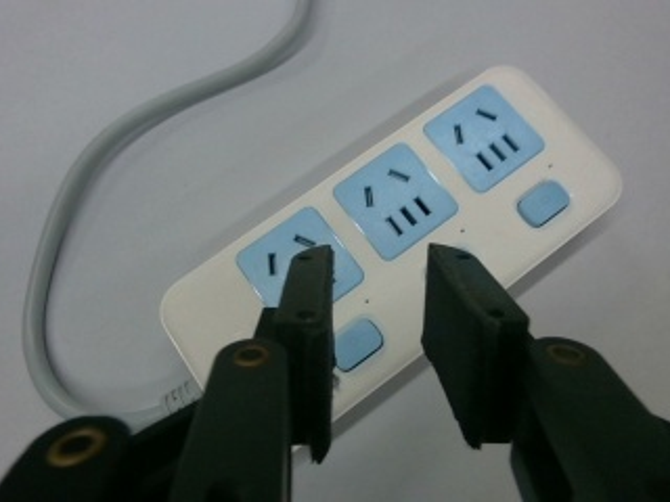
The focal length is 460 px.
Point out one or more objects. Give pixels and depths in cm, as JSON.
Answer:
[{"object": "strip", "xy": [486, 176], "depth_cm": 16.5}]

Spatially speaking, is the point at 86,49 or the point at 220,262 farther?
the point at 86,49

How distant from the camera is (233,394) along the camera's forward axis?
0.208 ft

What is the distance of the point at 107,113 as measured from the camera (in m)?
0.214

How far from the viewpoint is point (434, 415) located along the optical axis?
0.570 ft

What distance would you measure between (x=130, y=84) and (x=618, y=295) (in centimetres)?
23.8

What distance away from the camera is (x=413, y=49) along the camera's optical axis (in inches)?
8.55

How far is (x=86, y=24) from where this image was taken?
0.752 ft

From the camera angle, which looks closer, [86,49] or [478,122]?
[478,122]

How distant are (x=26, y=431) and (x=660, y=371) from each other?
250 millimetres

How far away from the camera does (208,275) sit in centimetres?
16.1

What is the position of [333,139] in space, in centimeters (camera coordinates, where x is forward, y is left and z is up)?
(20.6, 0.0, 5.1)

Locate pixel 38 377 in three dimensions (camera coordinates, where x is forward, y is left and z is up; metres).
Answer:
(0.175, 0.114, -0.049)

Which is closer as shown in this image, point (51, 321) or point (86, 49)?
point (51, 321)

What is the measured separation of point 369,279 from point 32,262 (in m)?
0.146

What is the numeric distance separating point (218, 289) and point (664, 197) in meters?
0.191

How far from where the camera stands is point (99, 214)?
0.201 meters

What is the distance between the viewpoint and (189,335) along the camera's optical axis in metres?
0.155
